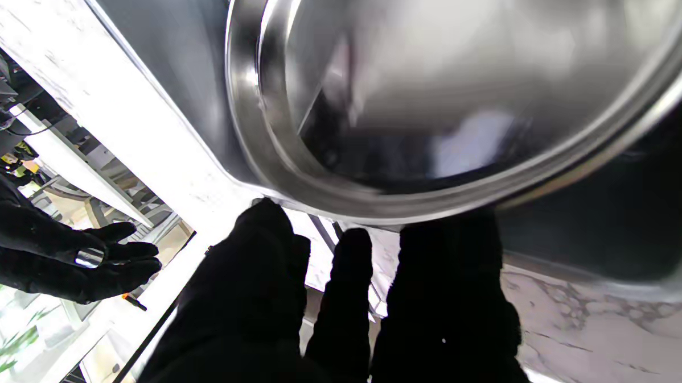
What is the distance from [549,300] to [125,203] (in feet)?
4.774

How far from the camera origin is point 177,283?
1224 millimetres

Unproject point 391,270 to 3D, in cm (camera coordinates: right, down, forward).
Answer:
(5.6, 9.0, 35.0)

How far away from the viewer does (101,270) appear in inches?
9.35

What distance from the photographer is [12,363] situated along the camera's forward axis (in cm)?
110.4

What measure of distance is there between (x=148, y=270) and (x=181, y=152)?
228 millimetres

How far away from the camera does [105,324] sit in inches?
44.46

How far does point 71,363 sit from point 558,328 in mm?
1485

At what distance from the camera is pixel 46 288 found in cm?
21.7

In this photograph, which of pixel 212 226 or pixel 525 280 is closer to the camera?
pixel 525 280

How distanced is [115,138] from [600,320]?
77.1 cm

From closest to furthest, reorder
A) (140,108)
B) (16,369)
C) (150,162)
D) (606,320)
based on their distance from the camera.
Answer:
1. (606,320)
2. (140,108)
3. (150,162)
4. (16,369)

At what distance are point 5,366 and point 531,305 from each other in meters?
1.815

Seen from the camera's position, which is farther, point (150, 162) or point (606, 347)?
point (150, 162)

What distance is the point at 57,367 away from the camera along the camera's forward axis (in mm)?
1043

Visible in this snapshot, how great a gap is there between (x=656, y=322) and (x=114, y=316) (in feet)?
4.907

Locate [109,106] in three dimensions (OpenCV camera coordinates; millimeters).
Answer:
(-371, -136, 483)

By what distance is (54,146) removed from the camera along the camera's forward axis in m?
1.193

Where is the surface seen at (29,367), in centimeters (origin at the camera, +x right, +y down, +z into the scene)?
(-119.5, 67.5, 107.5)

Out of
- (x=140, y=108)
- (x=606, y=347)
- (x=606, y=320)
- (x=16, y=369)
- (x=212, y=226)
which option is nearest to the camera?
(x=606, y=320)

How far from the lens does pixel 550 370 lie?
1.060 ft

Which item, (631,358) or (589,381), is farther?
(589,381)

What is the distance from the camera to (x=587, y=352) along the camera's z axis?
26.2 cm
